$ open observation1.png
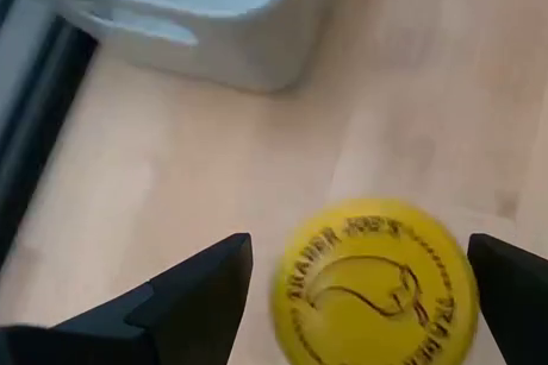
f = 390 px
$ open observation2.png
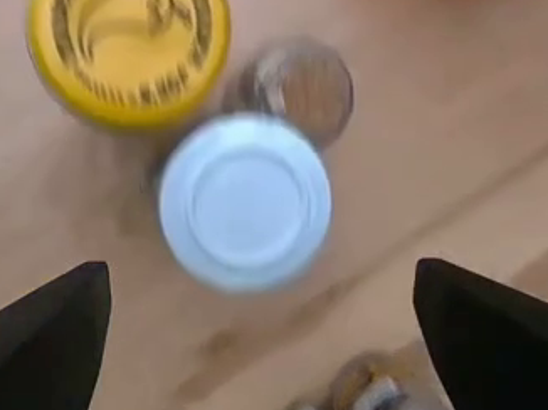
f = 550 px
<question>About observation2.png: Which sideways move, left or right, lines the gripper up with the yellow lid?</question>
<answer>Left.</answer>
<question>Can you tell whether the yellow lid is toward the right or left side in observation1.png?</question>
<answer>Right.</answer>
